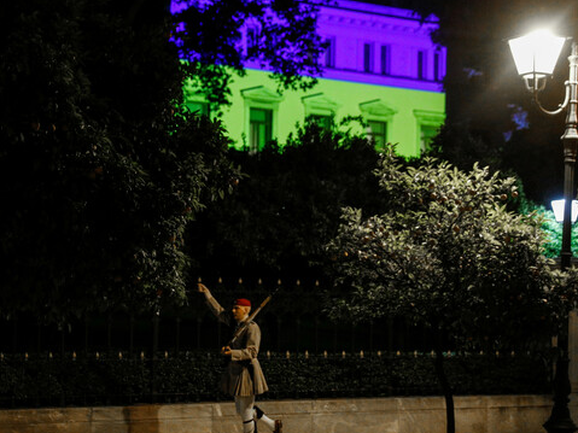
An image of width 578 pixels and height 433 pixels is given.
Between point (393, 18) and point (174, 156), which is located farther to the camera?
point (393, 18)

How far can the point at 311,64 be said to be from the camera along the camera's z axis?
21444 millimetres

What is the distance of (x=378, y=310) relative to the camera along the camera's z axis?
429 inches

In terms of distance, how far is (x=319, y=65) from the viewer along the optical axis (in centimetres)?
2221

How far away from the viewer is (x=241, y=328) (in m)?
10.7

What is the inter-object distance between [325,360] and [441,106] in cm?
4396

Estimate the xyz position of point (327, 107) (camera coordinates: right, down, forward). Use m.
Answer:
(2.13, -6.00, 52.44)

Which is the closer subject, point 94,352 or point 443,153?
point 94,352

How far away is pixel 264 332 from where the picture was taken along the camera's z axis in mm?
13577

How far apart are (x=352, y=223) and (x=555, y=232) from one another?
9663 mm

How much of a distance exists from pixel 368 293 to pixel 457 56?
1074 inches

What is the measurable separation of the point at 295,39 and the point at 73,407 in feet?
39.5

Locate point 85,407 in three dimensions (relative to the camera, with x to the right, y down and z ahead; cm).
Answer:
(-250, 233, 1155)

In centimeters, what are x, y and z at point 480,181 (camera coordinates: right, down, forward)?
(215, -39, 1065)

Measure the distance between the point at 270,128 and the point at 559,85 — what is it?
90.0 feet

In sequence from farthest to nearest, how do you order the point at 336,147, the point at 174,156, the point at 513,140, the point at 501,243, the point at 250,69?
the point at 250,69, the point at 513,140, the point at 336,147, the point at 501,243, the point at 174,156

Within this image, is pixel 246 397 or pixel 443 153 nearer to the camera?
pixel 246 397

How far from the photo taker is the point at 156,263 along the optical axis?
8621mm

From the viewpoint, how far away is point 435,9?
2841 centimetres

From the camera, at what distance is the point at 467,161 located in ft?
72.7

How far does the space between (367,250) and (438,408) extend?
166 inches

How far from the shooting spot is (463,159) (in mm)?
22150

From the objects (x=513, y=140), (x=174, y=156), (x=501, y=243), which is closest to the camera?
(x=174, y=156)
